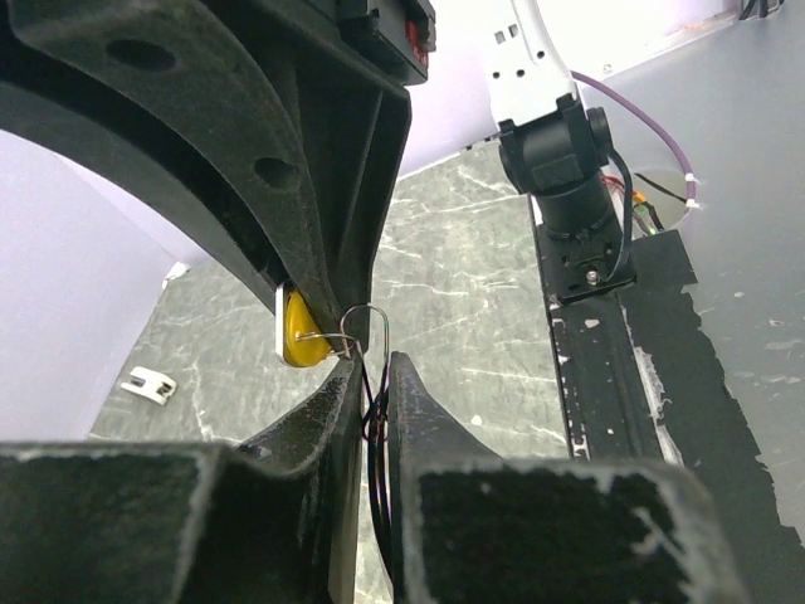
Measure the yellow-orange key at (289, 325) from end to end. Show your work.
Physical size ≈ 2.1 cm
Edge pixels: (275, 301), (313, 365)
Size in the image = √((313 − 275)² + (365 − 301)²) = 74 px
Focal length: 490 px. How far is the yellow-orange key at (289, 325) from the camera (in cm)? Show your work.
Depth = focal length × physical size / size in the image = 490 × 2.1 / 74 = 13.9 cm
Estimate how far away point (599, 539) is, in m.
0.030
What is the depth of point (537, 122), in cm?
38.8
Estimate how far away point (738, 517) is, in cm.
28.9
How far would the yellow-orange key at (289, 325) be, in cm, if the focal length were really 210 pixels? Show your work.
Depth = focal length × physical size / size in the image = 210 × 2.1 / 74 = 6.0 cm
